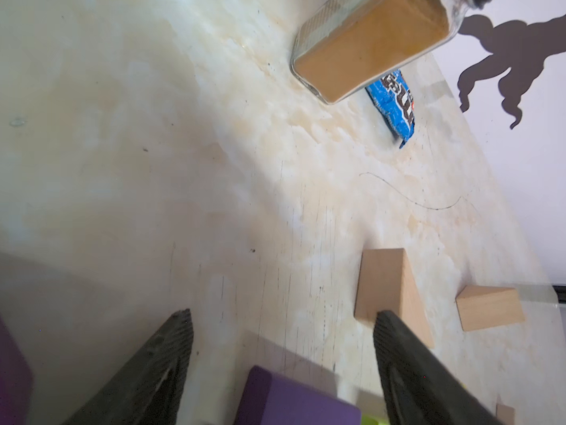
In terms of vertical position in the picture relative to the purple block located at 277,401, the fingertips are further up.
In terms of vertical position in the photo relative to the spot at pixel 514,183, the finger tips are further down.
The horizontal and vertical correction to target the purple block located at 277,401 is 0.0 cm left and 3.0 cm down.
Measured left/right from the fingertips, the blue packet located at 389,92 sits 9.4 cm right.
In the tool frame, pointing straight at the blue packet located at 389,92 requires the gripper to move up.
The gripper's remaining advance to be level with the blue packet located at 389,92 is 17.0 cm.
